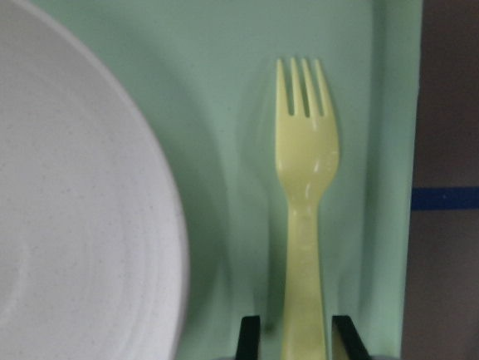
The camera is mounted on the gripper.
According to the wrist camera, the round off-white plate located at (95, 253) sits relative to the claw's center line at 37 mm up.
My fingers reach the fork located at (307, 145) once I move 5 mm to the right, 80 mm up and 8 mm forward.
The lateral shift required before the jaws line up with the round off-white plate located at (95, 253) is 81 mm to the left.
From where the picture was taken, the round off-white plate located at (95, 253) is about 156 mm away.
